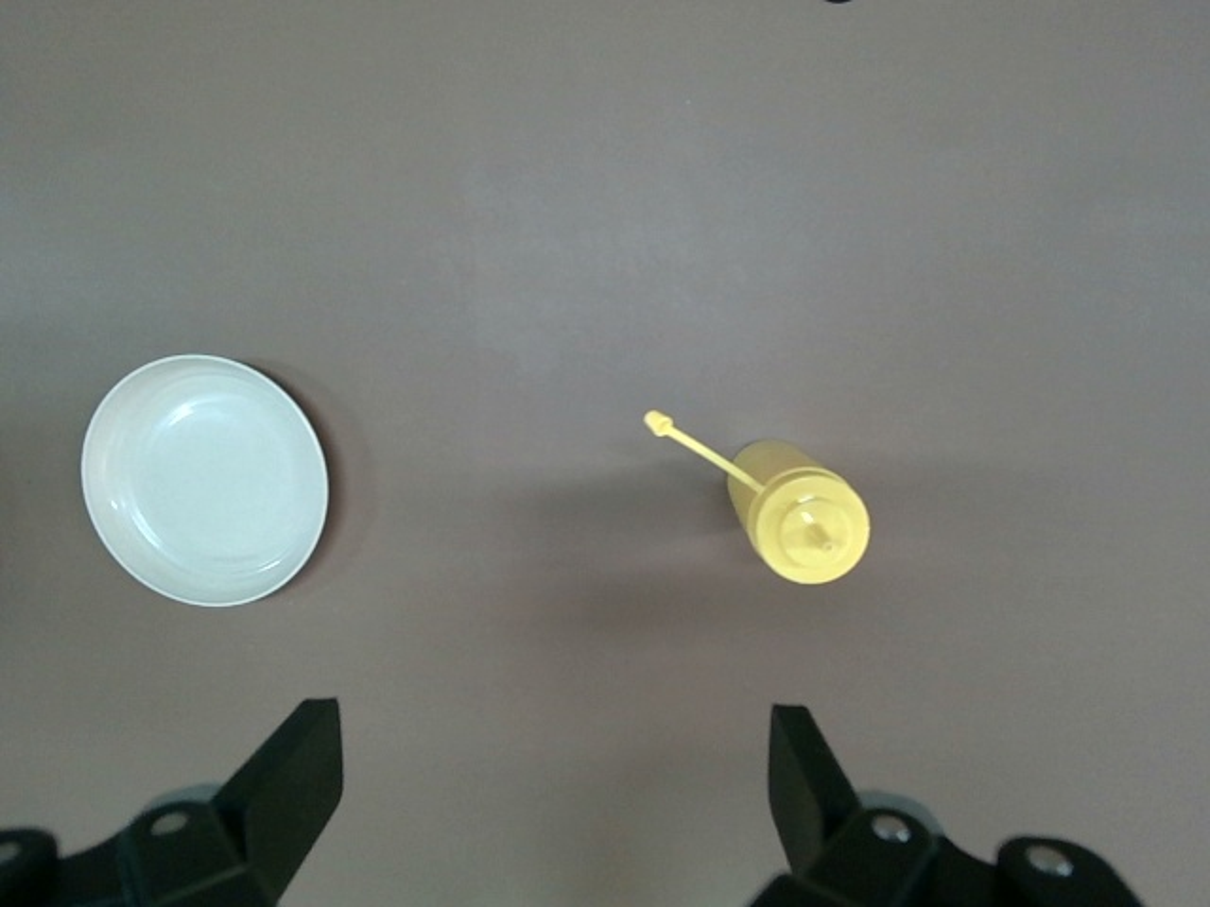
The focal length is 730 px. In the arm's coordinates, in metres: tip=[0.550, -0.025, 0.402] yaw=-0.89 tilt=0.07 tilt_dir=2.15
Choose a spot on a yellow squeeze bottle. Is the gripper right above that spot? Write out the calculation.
Yellow squeeze bottle: pixel (800, 511)
Where the gripper would land: (627, 476)
Offset right in the image ≈ 0.099 m
Offset up in the image ≈ 0.005 m (as if seen from straight overhead; perspective puts the point's pixel below the landing spot)
Image right, in the arm's axes = (cos(yaw), sin(yaw)) = (cos(-0.89), sin(-0.89)) = (0.629, -0.777)
Image up, in the arm's axes = (-sin(yaw), cos(yaw)) = (0.777, 0.629)
Move = offset right * image right + offset up * image up = 0.099 * (0.629, -0.777) + 0.005 * (0.777, 0.629) = (0.066, -0.074) m
Target = tip + move = (0.550, -0.025) + (0.066, -0.074) = (0.616, -0.099) m
Length of the move = sqrt(0.066^2 + (-0.074)^2) = 0.099 m
Lined up (within 0.02 m)? 0.099 >= 0.02, so no
